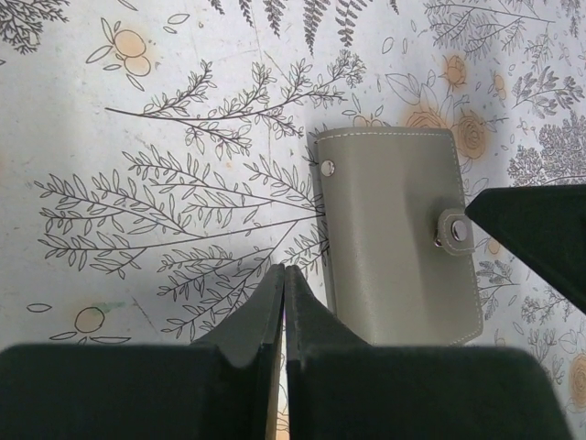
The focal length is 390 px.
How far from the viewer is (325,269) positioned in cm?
17.2

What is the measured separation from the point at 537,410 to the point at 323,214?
14.4cm

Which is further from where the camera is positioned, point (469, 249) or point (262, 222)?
point (469, 249)

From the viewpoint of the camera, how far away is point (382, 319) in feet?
0.523

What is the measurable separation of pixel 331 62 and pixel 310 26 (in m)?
0.018

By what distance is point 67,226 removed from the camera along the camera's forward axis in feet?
0.399

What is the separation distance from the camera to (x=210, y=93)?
5.91 inches

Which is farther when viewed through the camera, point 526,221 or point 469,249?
point 469,249

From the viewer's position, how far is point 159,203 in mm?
137

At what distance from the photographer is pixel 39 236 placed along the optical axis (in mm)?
118

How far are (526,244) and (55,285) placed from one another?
0.513 feet

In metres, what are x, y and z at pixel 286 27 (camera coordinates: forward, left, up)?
(0.171, 0.003, 0.083)

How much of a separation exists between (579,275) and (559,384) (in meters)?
0.189

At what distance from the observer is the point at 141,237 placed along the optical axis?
5.24 inches

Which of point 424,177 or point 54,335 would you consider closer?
point 54,335

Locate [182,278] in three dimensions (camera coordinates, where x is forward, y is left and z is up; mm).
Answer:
(139, 39, -21)

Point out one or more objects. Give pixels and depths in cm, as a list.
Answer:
- strap (453, 229): 17.4 cm

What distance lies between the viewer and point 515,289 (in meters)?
0.248
